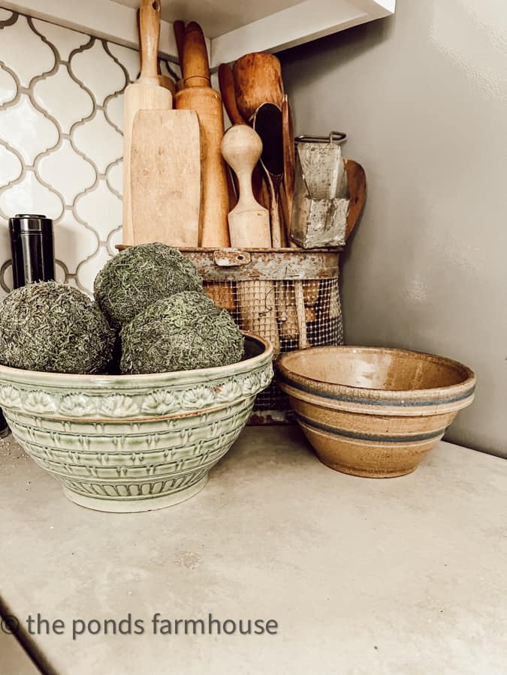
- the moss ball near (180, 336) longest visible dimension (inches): 4.3
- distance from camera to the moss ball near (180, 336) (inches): 23.9
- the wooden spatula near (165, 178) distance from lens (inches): 32.9
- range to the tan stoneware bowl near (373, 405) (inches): 25.9
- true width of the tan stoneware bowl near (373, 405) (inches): 7.3
